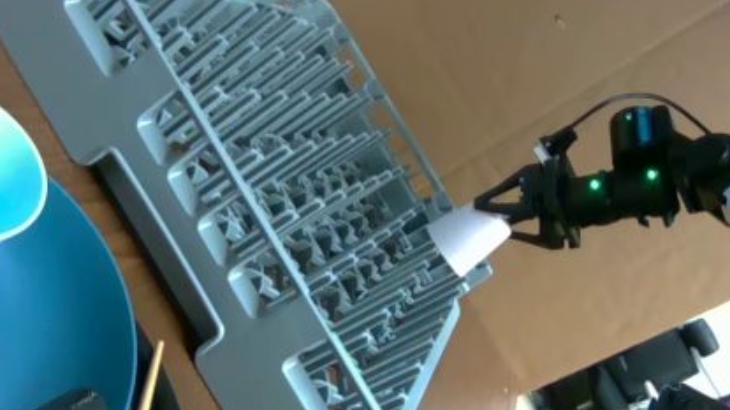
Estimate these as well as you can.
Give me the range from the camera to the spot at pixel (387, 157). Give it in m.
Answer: Around 0.819 m.
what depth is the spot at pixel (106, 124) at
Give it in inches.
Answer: Around 15.4 in.
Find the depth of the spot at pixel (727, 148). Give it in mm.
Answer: Around 541 mm.
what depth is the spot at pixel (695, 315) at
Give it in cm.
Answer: Around 90.4 cm.
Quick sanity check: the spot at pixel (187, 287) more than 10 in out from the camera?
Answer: Yes.
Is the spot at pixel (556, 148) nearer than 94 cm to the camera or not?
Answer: Yes.
